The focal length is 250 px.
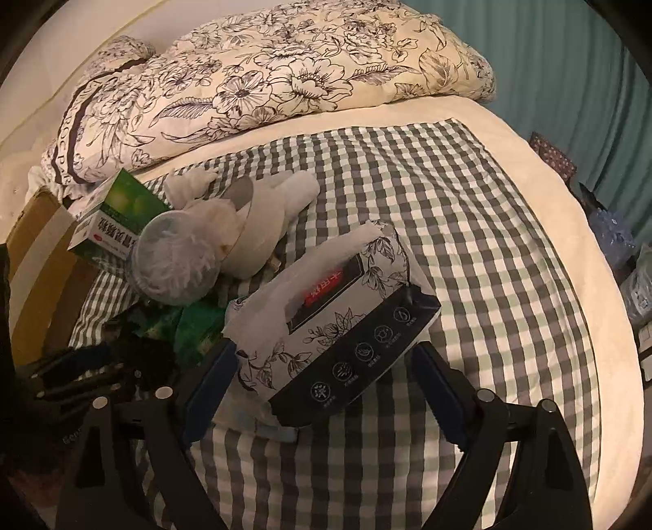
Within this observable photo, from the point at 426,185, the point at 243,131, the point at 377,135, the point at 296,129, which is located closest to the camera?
the point at 426,185

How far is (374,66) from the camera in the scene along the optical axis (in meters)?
0.321

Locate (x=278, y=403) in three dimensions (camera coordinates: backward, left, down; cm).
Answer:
(-11.1, 2.3, 6.4)

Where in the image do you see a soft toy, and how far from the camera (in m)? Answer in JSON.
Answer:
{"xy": [261, 220], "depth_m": 0.173}

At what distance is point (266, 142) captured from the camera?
33.6 centimetres

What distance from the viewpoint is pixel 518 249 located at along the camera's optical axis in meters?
0.162

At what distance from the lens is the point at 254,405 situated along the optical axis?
11.6 cm

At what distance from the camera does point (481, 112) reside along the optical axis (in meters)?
0.334

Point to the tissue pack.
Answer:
(334,325)

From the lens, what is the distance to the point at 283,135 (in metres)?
0.340

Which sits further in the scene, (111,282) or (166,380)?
(111,282)

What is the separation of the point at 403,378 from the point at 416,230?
0.118 m

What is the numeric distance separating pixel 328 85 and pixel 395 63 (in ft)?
0.456

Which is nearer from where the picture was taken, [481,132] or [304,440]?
[304,440]

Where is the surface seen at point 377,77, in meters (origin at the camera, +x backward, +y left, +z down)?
(-0.330, -0.090, -0.340)

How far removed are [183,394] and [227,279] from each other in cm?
14.7

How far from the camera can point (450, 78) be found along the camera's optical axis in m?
0.337

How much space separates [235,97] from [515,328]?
47.4 cm

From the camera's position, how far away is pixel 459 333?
145 mm
